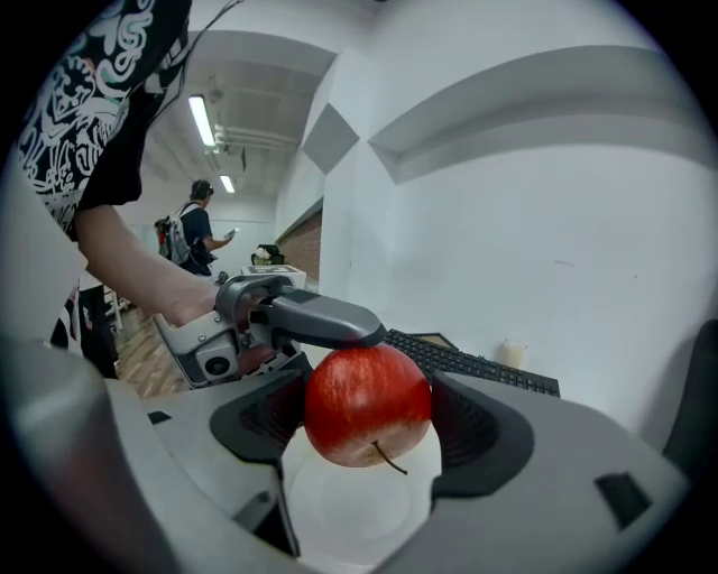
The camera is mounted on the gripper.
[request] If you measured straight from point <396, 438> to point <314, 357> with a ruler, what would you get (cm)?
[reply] 36.5
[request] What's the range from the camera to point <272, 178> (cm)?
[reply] 391.3
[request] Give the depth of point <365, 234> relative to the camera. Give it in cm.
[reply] 65.7
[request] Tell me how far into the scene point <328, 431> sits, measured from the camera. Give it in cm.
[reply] 6.2
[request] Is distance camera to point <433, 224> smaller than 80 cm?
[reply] yes
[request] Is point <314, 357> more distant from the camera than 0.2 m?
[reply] yes
